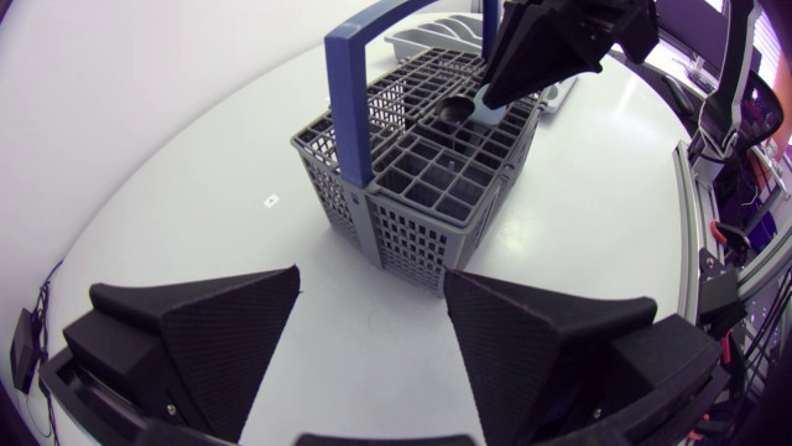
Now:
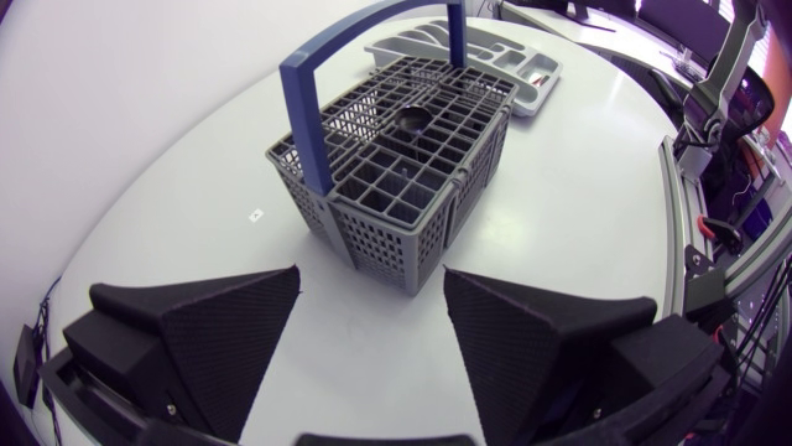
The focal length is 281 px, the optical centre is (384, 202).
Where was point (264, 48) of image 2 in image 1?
[280, 36]
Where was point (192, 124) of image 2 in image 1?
[203, 110]
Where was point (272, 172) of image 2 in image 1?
[295, 161]
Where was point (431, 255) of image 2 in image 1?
[465, 255]
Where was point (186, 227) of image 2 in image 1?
[195, 215]
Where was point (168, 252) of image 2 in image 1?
[176, 240]
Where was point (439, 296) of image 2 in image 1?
hidden
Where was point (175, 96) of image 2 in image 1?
[187, 80]
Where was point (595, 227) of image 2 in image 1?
[616, 228]
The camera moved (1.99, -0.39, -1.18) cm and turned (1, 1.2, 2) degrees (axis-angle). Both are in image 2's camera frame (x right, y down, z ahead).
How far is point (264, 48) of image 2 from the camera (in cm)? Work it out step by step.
Match in image 1: (280, 36)
Lens distortion: too large to triangulate
Estimated depth ≈ 58.5 cm
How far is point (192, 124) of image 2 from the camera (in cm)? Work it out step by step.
Match in image 1: (203, 110)
Lens distortion: too large to triangulate
Estimated depth ≈ 52.2 cm
